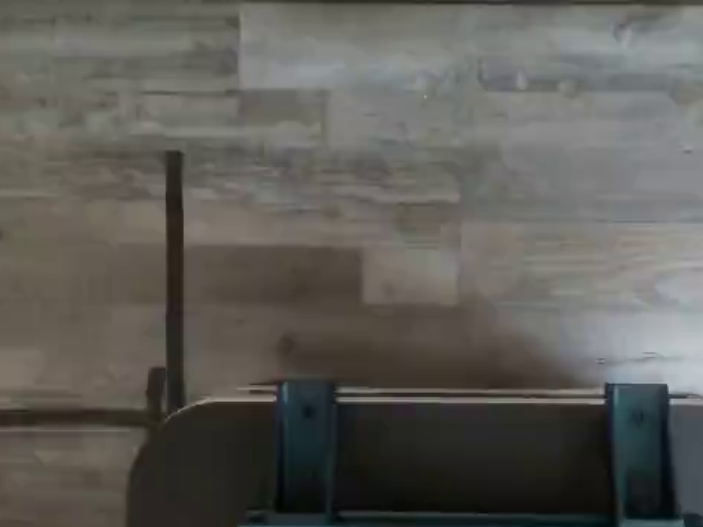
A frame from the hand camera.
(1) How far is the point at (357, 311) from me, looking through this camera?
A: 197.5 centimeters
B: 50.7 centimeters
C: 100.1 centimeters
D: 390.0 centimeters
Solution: C
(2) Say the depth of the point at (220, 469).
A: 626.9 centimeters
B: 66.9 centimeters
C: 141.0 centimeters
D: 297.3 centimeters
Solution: B
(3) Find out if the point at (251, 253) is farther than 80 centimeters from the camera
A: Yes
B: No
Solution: A
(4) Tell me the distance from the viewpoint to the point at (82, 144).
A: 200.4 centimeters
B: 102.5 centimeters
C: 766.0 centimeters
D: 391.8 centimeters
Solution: B
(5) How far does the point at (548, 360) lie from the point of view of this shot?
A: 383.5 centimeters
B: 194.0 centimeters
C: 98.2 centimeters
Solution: C
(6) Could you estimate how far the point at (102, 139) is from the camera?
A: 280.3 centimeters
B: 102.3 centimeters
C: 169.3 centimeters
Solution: B
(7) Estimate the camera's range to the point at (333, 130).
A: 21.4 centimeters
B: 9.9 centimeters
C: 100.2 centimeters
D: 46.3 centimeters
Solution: C
